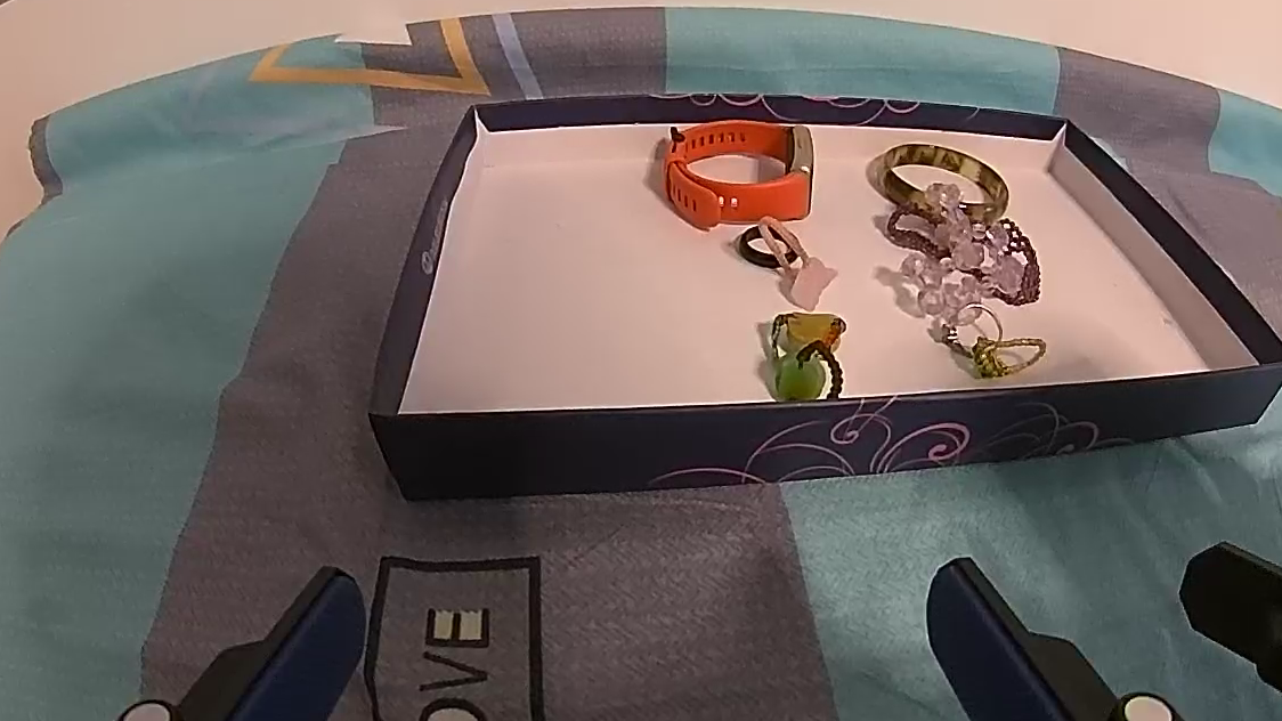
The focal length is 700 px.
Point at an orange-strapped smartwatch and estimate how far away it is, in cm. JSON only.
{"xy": [704, 200], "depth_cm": 25.3}
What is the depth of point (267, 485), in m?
0.176
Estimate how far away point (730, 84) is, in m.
0.366
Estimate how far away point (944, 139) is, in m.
0.303
